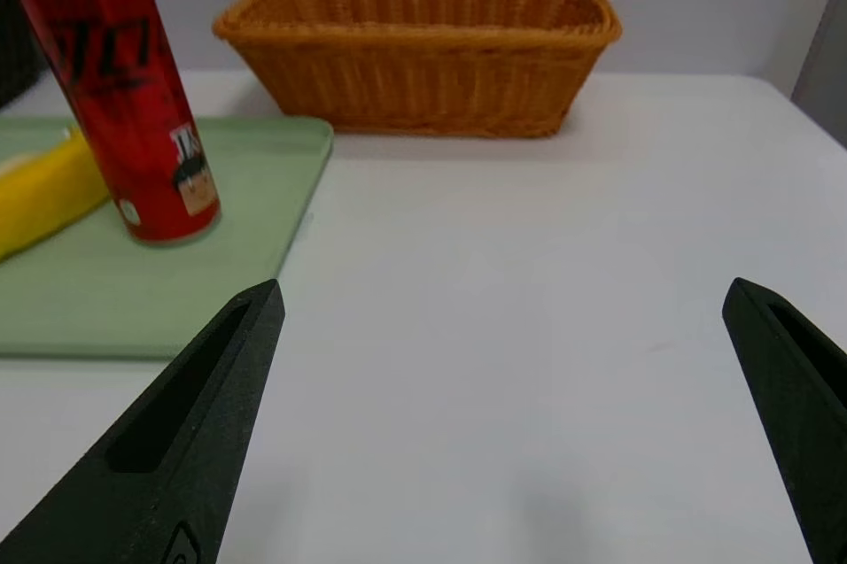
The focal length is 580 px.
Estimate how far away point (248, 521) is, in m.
0.207
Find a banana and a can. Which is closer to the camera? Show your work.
Banana: pixel (8, 213), depth ≈ 31.6 cm
Can: pixel (103, 38), depth ≈ 26.1 cm
Compare the depths: 26.1 < 31.6
Closer: can
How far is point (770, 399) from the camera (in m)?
0.099
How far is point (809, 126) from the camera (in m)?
0.483
